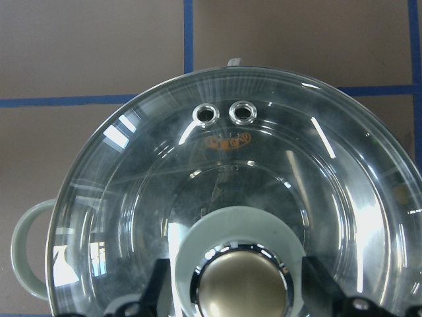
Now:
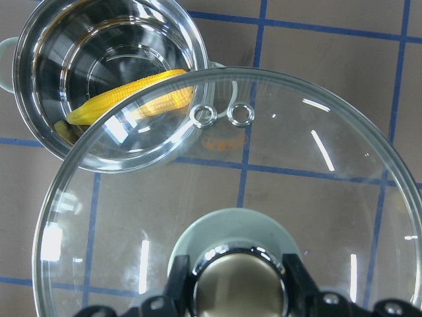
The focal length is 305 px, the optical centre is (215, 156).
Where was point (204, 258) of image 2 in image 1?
moved
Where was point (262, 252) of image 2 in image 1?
moved
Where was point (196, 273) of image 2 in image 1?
moved
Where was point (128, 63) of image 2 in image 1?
hidden
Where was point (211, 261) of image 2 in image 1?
moved
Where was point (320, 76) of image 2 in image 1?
out of view
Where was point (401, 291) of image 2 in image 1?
out of view
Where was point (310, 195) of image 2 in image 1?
out of view
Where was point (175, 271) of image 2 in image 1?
on the gripper
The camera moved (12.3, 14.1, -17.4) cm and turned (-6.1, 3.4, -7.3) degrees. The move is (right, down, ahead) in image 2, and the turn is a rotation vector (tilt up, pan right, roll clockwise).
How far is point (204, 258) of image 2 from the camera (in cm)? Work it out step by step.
Same point in image 1: it moved, so can't triangulate
Depth ~ 13.7 cm
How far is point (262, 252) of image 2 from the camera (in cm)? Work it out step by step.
Same point in image 1: it moved, so can't triangulate
Depth ~ 13.4 cm
